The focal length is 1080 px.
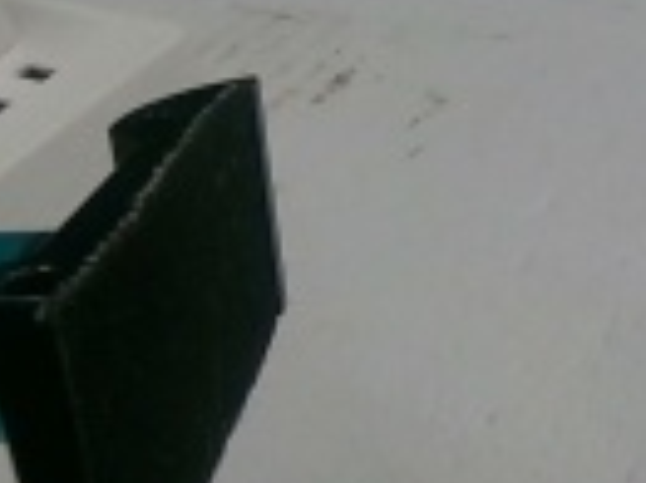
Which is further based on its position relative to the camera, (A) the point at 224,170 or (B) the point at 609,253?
(B) the point at 609,253

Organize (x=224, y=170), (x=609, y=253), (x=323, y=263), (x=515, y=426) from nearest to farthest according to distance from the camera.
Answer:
1. (x=224, y=170)
2. (x=515, y=426)
3. (x=609, y=253)
4. (x=323, y=263)

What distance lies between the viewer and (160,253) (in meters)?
0.090

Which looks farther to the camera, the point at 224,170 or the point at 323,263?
the point at 323,263

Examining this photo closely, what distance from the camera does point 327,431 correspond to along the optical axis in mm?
207

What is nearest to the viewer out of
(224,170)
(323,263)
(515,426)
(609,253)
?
(224,170)

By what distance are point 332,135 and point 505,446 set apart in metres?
0.115

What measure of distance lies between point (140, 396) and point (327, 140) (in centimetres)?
19.7

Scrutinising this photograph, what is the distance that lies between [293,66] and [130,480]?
0.239 meters

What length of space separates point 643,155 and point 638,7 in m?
0.068

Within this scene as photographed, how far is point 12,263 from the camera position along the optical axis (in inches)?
3.27

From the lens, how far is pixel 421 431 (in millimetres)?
199

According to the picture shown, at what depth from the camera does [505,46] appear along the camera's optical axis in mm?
290

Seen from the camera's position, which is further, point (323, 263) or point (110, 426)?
point (323, 263)

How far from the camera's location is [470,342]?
0.212 m

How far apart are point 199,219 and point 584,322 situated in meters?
0.125

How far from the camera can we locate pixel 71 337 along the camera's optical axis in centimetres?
7.8

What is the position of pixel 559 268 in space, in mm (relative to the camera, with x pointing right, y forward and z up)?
(49, 219, -6)

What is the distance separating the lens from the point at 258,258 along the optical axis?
11.5 cm

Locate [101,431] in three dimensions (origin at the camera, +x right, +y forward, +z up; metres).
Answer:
(-0.015, 0.081, -0.013)

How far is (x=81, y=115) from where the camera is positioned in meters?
0.263

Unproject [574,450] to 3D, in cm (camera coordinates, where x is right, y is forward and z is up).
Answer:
(4.4, 18.5, -3.7)

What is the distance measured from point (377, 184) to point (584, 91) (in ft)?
0.188
